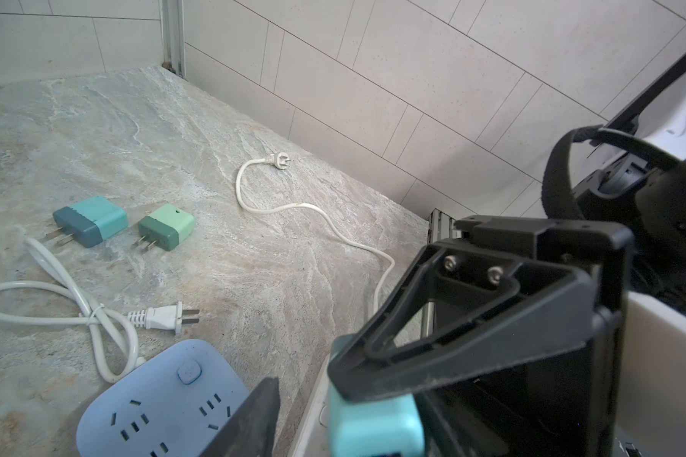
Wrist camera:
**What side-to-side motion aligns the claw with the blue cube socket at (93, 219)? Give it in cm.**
The sideways correction needed to align the end effector with the blue cube socket at (93, 219) is 26.9 cm to the left.

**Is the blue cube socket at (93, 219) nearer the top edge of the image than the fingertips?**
Yes.

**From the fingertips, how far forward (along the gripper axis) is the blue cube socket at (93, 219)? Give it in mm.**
In the pointing direction, the distance still to close between the jaws and the blue cube socket at (93, 219) is 198 mm.

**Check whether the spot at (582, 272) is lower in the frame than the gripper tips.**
No.

